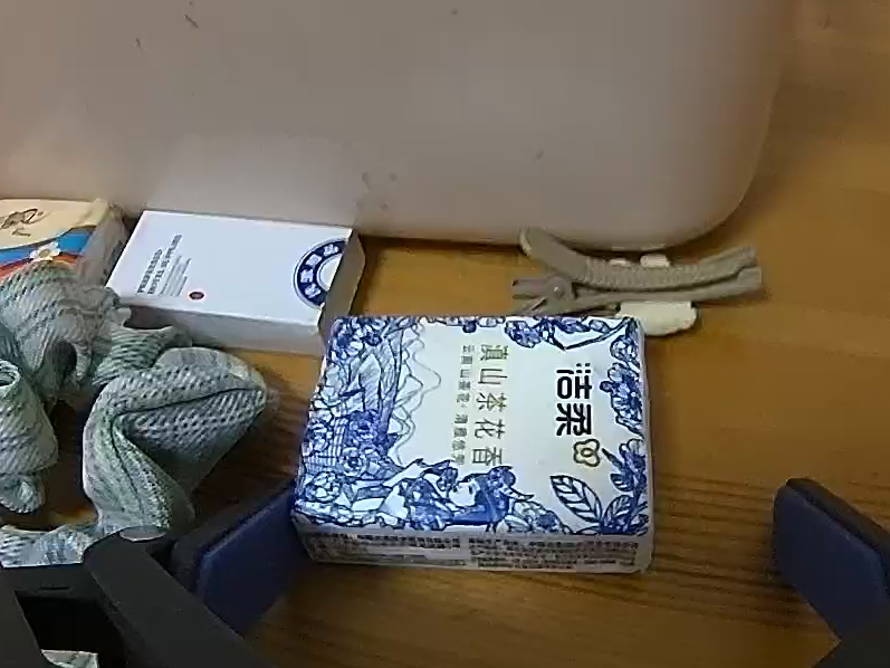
In the camera view, does sliding the green checked scrunchie toward the beige hair clips mean moving it left or right?
Right
Someone behind the camera has a finger on the blue-and-white tissue pack. Should I tell them to slide it left or right to reach the green checked scrunchie?
Left
After rotating the image a quarter turn to the left, would the blue-and-white tissue pack sit below or above the beige hair clips?
Below
If the screen darkens row by row starting at the bottom, which of the blue-and-white tissue pack or the beige hair clips goes dark first?
The blue-and-white tissue pack
